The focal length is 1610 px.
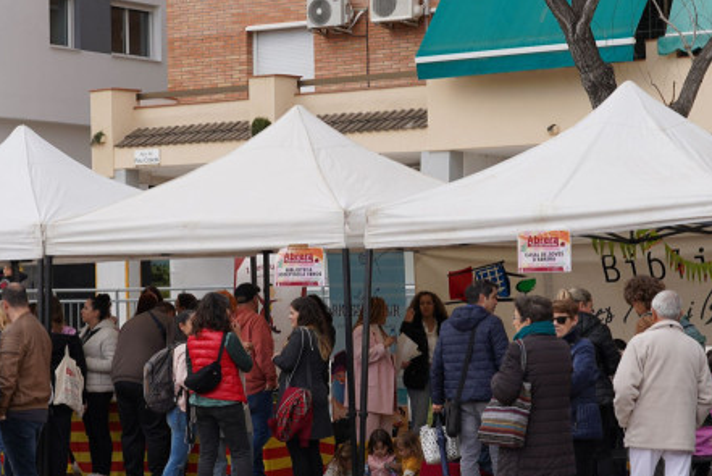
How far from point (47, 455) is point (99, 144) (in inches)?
502

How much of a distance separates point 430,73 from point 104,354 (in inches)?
342

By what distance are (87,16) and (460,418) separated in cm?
2294

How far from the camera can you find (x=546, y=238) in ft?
37.9

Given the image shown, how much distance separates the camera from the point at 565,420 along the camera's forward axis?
959 centimetres

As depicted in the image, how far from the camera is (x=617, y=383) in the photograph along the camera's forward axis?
996 centimetres

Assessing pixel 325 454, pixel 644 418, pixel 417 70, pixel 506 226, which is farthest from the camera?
pixel 417 70

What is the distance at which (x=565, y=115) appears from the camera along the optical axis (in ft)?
72.2

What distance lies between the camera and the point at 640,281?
36.7 feet

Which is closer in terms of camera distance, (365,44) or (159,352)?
(159,352)

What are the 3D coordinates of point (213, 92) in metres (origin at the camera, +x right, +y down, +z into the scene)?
(-2.20, -2.25, 24.86)

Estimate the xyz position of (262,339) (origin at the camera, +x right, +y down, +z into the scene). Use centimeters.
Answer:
(-80, 87, 1368)

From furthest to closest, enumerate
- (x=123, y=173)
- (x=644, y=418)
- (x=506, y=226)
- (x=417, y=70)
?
(x=123, y=173)
(x=417, y=70)
(x=506, y=226)
(x=644, y=418)

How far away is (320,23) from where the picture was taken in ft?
85.9

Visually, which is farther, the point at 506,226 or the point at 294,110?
the point at 294,110

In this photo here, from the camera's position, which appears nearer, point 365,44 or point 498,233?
point 498,233

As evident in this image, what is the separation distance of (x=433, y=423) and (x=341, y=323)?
25.4ft

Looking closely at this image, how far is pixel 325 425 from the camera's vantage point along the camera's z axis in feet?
41.3

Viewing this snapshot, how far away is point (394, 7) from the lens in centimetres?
2556

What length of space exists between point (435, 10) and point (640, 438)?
1519 cm

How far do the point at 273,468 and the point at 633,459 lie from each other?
4974mm

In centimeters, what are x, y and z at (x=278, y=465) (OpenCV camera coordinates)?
(-69, 204, 1435)

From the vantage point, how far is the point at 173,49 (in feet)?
92.9
